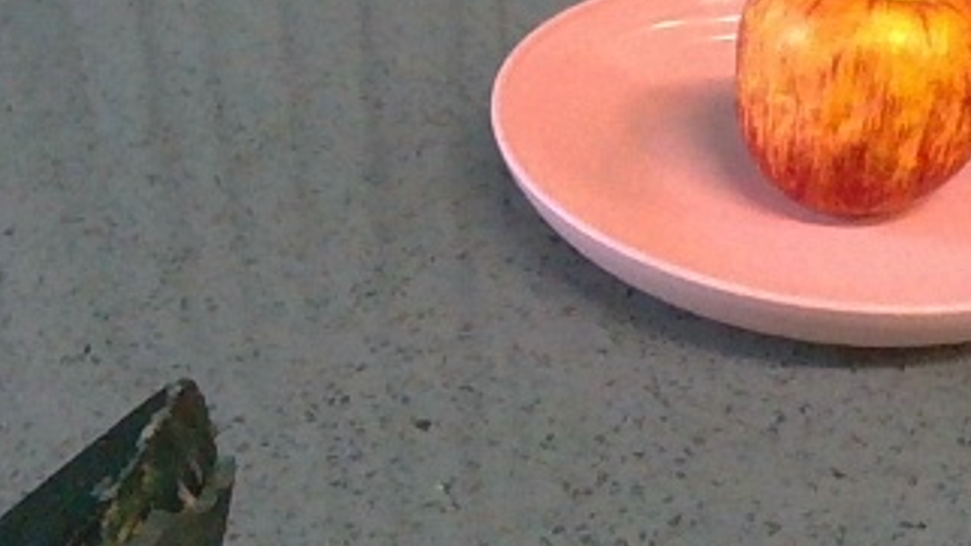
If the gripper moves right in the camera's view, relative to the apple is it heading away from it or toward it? toward it
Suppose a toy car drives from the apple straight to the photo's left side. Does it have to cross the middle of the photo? yes
